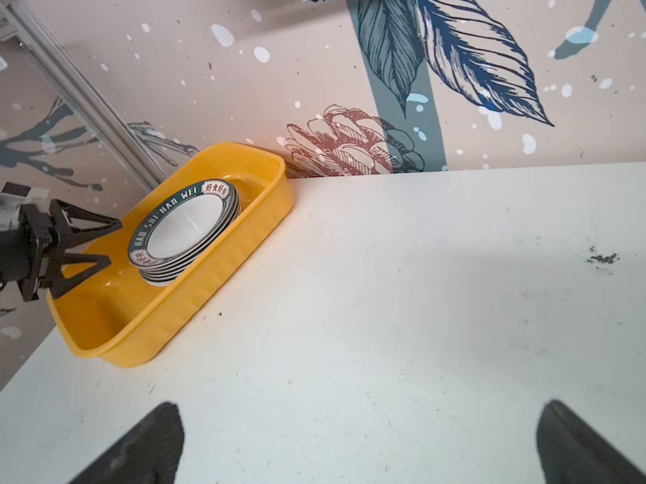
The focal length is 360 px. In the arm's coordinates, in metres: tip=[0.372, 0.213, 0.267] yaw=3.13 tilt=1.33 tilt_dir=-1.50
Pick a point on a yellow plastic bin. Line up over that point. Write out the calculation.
Yellow plastic bin: at (139, 321)
Where the gripper would land: below the image
Error right in the image ≈ -0.331 m
Error up in the image ≈ 0.203 m
Image right, in the arm's axes = (cos(yaw), sin(yaw)) = (cos(3.13), sin(3.13)) = (-1.000, 0.012)
Image up, in the arm's axes = (-sin(yaw), cos(yaw)) = (-0.012, -1.000)
Move = error right * image right + error up * image up = -0.331 * (-1.000, 0.012) + 0.203 * (-0.012, -1.000) = (0.329, -0.207) m
Goal = tip + move = (0.372, 0.213) + (0.329, -0.207) = (0.701, 0.006) m
Distance to move = sqrt(0.329^2 + (-0.207)^2) = 0.389 m
Already lined up (within 0.02 m)? 0.389 >= 0.02, so no
